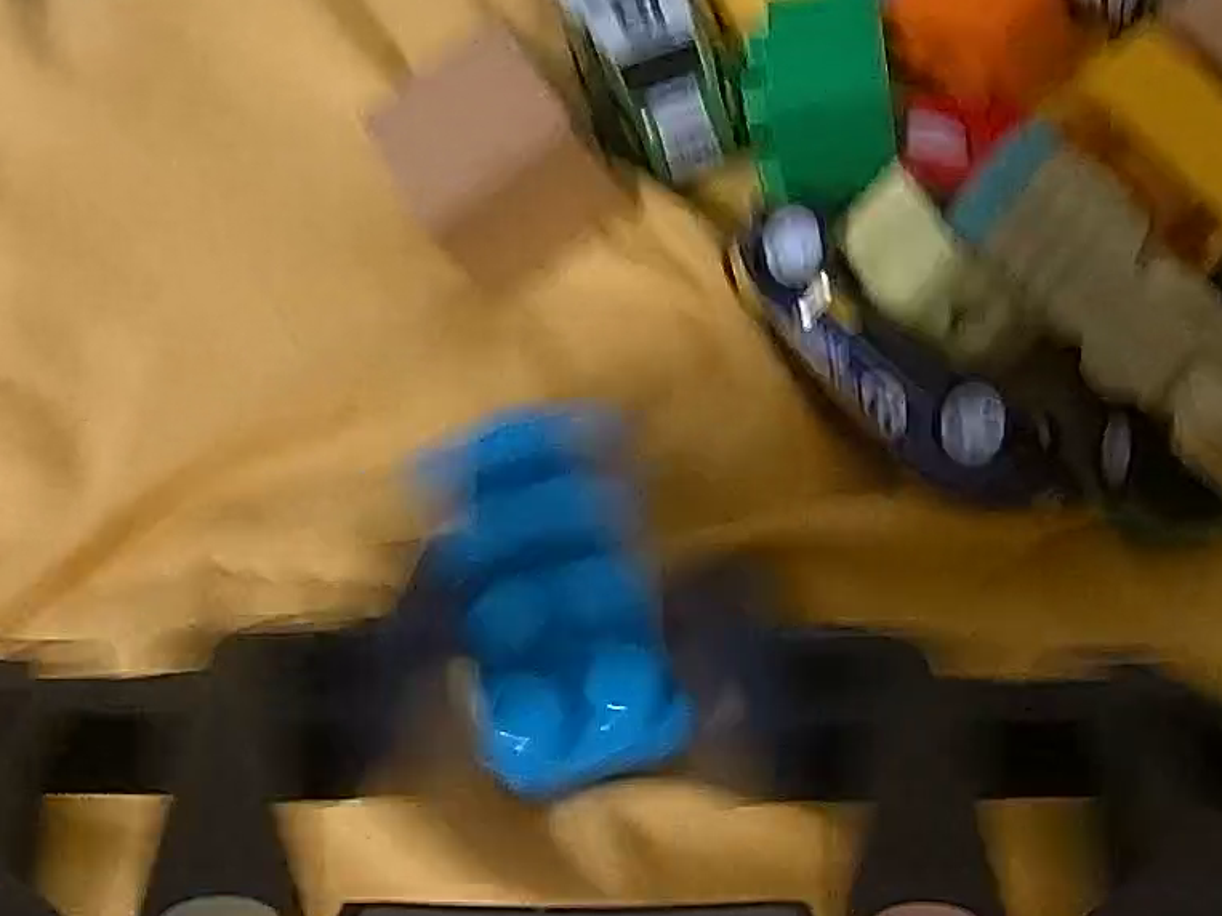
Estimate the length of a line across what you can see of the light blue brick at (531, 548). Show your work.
Real span ≈ 4.7 cm
Endpoints: (493, 418), (602, 783)
Span in the image = √((602 − 493)² + (783 − 418)²) = 381 px
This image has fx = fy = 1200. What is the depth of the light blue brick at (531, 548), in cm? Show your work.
Distance = focal length × real span ÷ span in the image = 1200 × 4.7 ÷ 381 = 14.8 cm
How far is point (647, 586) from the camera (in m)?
0.137
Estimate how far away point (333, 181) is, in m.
0.211
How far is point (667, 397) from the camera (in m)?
0.180
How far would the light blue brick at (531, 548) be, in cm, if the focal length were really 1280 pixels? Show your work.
Distance = focal length × real span ÷ span in the image = 1280 × 4.7 ÷ 381 = 15.8 cm
